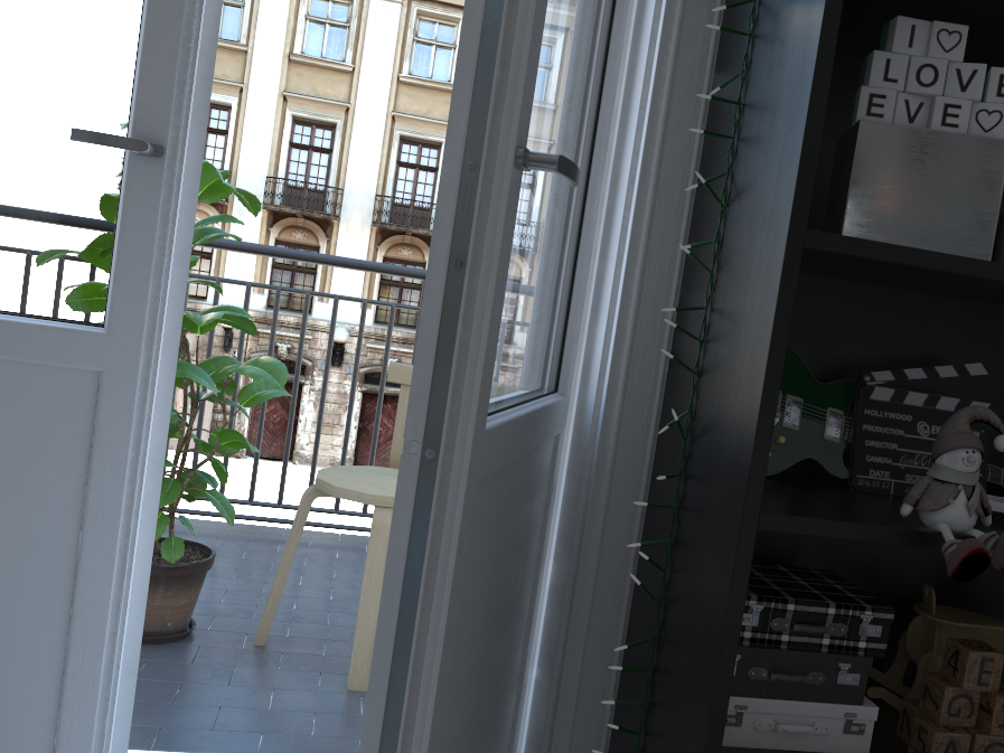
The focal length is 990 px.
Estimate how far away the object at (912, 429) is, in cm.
136.5
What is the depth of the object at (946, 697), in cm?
124.3
